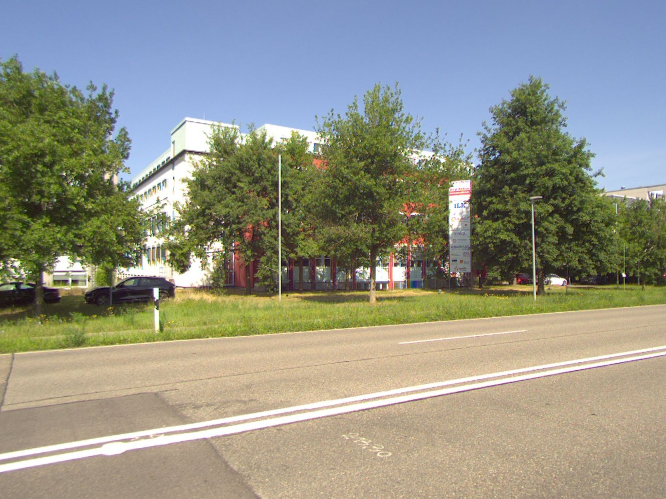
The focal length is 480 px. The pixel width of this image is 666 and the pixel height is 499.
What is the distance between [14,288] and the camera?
22.7m

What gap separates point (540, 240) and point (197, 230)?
23.0m

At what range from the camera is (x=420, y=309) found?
16.7 meters

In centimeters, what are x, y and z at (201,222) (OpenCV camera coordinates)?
(-936, -184, 3372)

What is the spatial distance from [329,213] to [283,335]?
560 inches

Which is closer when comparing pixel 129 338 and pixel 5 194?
pixel 129 338

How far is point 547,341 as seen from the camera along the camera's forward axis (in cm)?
893

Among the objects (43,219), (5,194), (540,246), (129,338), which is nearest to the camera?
(129,338)

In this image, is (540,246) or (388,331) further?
(540,246)

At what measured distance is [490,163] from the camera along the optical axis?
110 feet

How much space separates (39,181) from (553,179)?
27.1m

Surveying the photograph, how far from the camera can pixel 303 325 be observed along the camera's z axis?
40.3ft

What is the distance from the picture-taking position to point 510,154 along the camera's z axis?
30873mm

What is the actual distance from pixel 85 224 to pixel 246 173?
20.0m

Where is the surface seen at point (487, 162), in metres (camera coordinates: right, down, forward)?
(11.11, -6.03, 35.07)

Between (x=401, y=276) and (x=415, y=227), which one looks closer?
(x=415, y=227)

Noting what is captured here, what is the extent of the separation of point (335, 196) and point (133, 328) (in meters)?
14.1

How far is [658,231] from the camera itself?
4034cm

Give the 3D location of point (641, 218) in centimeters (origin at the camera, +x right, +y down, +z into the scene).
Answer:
(2627, -251, 4184)

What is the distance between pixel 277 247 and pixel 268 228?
1471 mm

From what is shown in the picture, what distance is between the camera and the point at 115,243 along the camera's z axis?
56.6 ft

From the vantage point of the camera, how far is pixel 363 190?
934 inches

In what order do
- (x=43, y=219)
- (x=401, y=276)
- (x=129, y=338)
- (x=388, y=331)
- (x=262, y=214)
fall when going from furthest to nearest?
(x=401, y=276), (x=262, y=214), (x=43, y=219), (x=388, y=331), (x=129, y=338)
